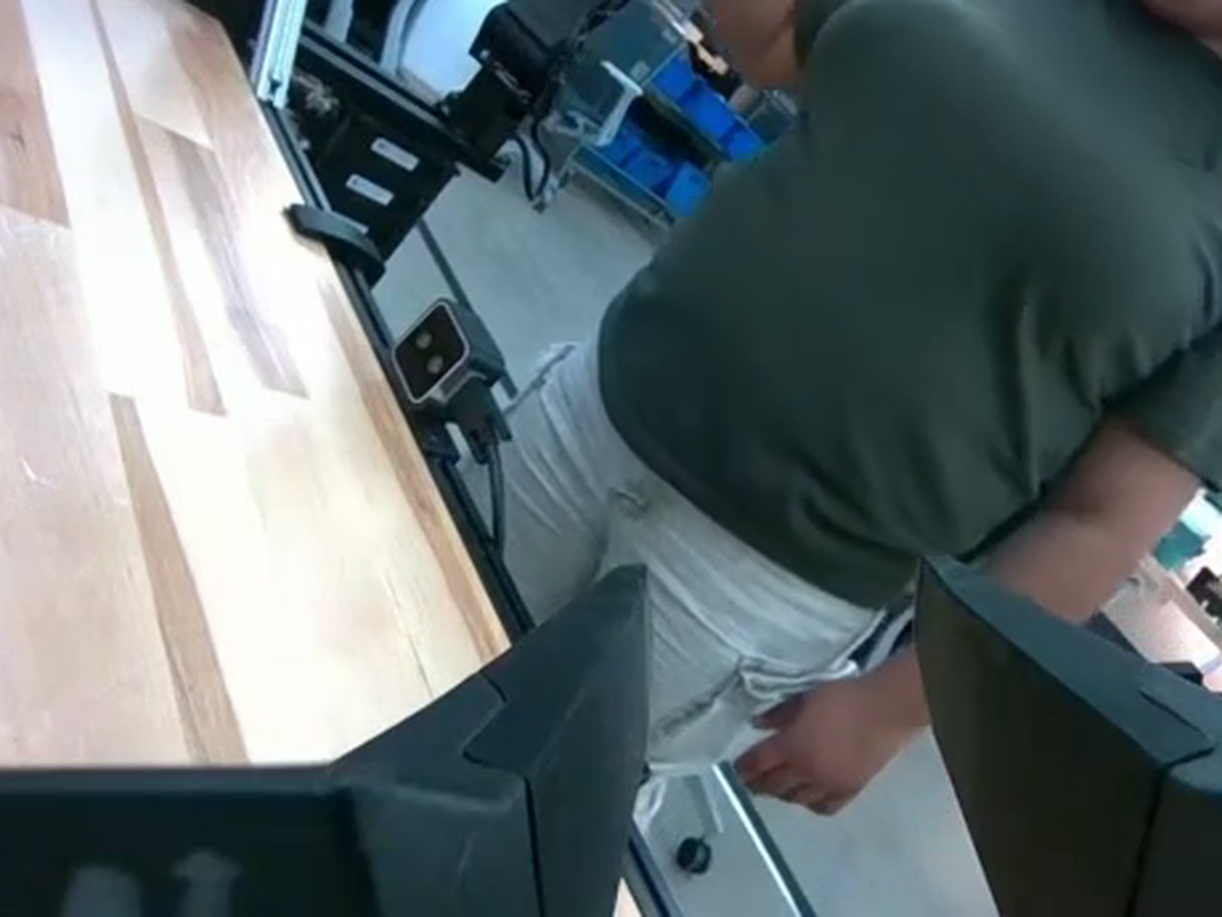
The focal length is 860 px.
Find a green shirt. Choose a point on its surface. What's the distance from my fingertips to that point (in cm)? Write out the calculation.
Where the fingertips would meet: pixel (779, 598), depth ≈ 11.0 cm
Green shirt: pixel (1019, 255), depth ≈ 49.9 cm
Ahead = object depth − fingertip depth = 49.9 − 11.0 = 38.9 cm
Right of the fingertips ≈ 17.6 cm
Down from the fingertips ≈ -13.2 cm
Total distance = √(ahead² + right² + down²) = √(38.9² + 17.6² + (-13.2)²) = 44.7 cm
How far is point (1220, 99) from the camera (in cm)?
51.8
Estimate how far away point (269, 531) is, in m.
0.297
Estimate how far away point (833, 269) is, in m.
0.531
